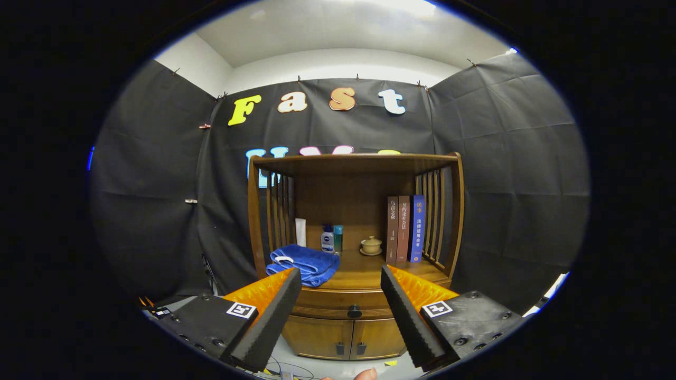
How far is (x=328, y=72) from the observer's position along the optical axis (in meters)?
1.213

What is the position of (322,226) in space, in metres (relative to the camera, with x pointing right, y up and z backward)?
(-0.085, -0.146, -0.744)

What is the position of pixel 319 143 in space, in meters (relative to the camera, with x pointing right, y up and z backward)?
(-0.156, 0.422, -1.139)

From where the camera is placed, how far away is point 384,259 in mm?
592

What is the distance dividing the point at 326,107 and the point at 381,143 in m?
0.539

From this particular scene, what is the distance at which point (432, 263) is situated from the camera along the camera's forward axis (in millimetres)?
486

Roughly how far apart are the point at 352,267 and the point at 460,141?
110.7 centimetres

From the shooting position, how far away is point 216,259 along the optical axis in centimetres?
103.1

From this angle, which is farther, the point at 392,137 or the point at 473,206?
the point at 392,137

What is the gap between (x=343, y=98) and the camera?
117.2 cm

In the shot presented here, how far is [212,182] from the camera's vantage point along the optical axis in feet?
3.506

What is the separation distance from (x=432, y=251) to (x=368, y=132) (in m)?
0.983

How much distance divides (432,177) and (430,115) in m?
1.000

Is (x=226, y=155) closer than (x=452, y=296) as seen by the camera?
No

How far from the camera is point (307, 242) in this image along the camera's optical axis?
2.450 feet

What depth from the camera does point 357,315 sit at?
0.331 meters

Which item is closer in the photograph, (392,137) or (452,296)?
(452,296)
